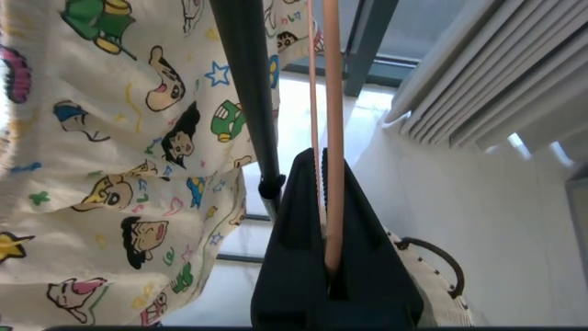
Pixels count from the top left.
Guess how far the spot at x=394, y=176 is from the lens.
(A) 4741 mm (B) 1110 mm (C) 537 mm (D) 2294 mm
B
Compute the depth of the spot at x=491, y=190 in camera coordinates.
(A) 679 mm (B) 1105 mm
B
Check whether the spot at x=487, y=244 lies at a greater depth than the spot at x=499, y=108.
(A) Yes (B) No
A
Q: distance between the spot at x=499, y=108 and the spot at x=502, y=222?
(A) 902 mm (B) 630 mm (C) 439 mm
C
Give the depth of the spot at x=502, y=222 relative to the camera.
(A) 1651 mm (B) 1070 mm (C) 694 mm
B
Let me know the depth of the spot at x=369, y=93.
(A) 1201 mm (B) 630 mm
A
